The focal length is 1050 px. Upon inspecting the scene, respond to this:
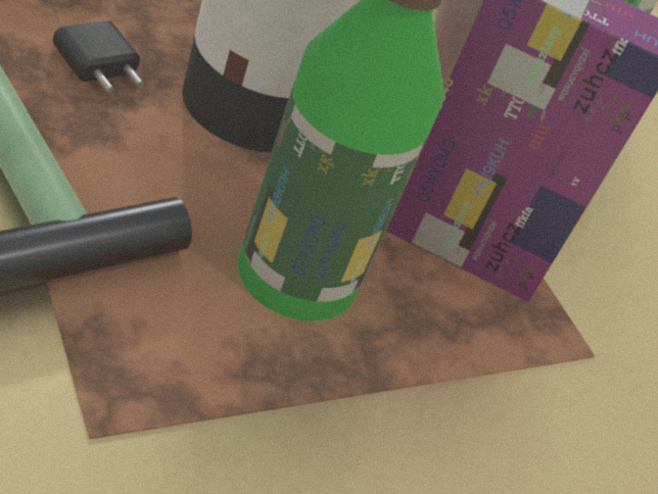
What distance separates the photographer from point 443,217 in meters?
0.563

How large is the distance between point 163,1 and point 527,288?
303 mm

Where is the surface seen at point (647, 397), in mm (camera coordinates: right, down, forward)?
(168, 79, 551)

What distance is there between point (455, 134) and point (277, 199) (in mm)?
107

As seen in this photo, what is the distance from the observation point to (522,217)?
54.4cm

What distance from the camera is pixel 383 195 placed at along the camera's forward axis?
0.467 metres

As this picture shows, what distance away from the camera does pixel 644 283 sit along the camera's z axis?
619 mm

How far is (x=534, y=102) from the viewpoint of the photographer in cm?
50.3

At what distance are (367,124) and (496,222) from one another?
14.3 centimetres

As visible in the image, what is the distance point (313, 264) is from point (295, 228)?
21 millimetres

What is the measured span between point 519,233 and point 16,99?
10.59 inches

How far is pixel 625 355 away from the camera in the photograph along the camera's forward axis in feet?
1.867

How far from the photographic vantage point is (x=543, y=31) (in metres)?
0.481

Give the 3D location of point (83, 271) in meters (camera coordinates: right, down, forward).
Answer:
(-0.114, 0.012, 0.490)

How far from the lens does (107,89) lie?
1.931 ft

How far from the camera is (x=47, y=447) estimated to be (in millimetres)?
430

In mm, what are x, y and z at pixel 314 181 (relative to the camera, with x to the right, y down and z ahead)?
(-6, -29, 460)

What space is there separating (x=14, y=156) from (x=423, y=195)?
0.209m
